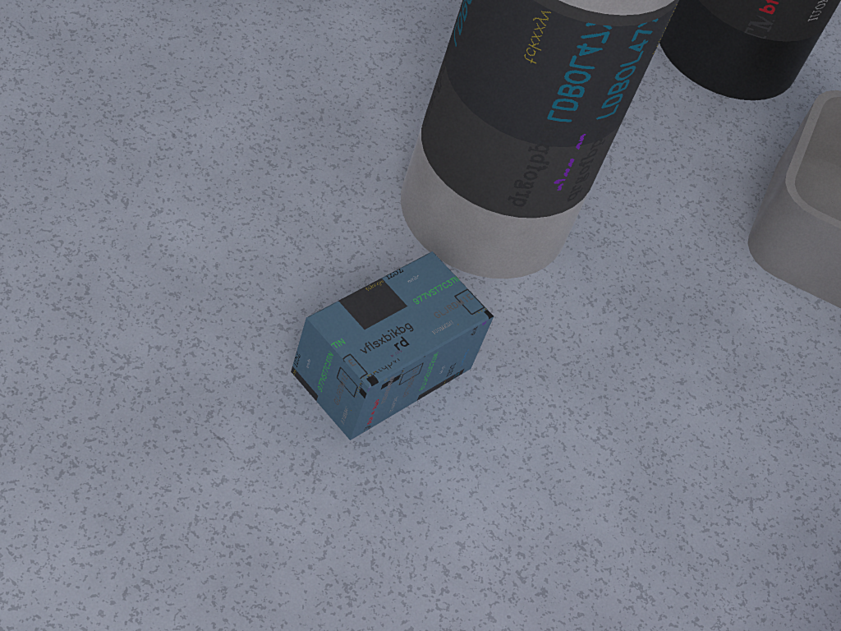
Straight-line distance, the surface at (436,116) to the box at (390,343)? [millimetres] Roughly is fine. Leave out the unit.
102
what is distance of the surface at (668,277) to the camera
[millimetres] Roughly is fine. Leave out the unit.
678
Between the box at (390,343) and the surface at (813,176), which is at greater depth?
surface at (813,176)
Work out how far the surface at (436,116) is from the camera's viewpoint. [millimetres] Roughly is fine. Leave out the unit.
617
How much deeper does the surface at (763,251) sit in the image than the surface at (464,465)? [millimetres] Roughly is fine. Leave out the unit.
98
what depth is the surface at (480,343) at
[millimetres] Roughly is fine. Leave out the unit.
605
